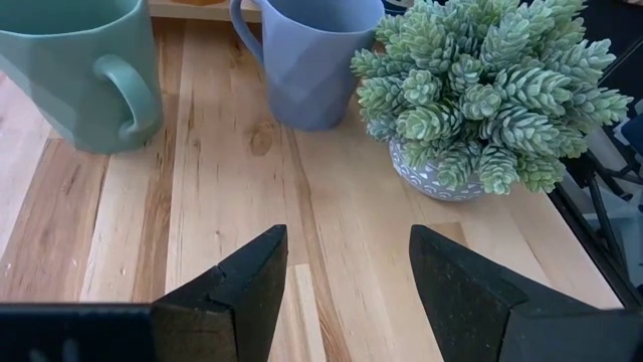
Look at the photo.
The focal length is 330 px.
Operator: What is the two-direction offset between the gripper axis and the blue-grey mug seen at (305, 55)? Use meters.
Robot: left 0.023 metres, up 0.062 metres
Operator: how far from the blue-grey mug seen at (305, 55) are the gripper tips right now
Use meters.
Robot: approximately 0.157 metres
